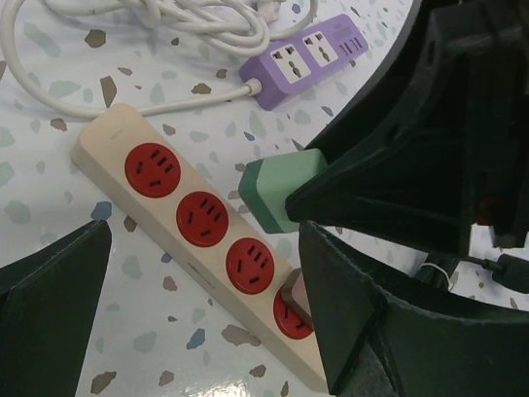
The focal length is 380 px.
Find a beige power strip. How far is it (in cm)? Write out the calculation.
Location: (122, 153)
Edges: (190, 275), (245, 220)
Apparent span = sqrt((245 - 190)^2 + (275 - 220)^2) = 78 px
Physical span ≈ 5.1 cm
Depth = focal length * physical span / apparent span = 380 * 5.1 / 78 = 24.8 cm
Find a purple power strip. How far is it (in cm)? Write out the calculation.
Location: (294, 63)
Edges: (290, 37), (316, 81)
Apparent span = sqrt((316 - 290)^2 + (81 - 37)^2) = 51 px
Physical span ≈ 4.8 cm
Depth = focal length * physical span / apparent span = 380 * 4.8 / 51 = 35.8 cm
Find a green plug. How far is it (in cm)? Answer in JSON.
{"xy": [270, 178], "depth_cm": 19.7}
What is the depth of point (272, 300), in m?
0.250
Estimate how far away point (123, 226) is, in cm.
24.9
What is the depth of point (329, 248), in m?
0.110
